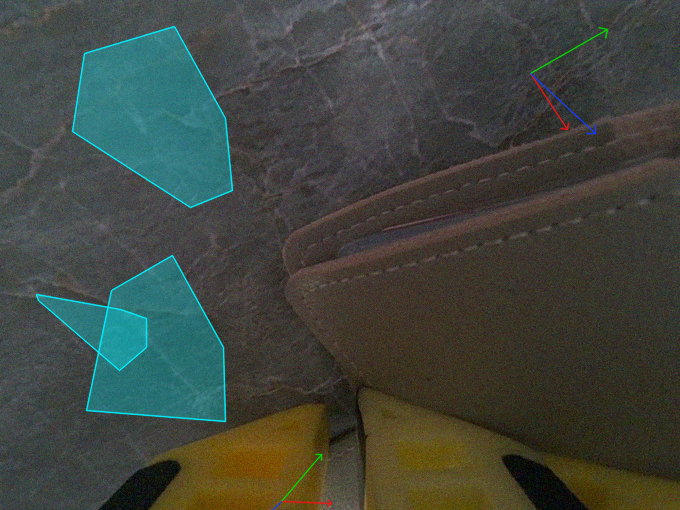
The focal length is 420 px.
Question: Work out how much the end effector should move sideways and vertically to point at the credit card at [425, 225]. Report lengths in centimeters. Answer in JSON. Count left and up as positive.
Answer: {"left_cm": -1.4, "up_cm": 4.5}

